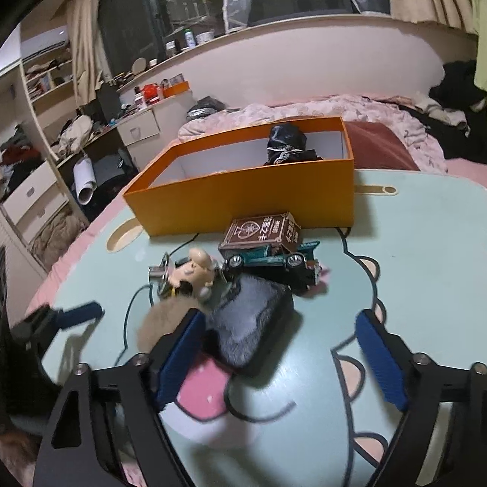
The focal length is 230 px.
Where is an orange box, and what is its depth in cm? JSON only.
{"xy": [206, 181], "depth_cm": 17.9}
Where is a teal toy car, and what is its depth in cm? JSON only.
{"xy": [298, 269], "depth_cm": 14.3}
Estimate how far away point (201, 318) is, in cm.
10.7
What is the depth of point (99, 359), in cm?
13.8
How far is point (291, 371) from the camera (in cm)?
12.0
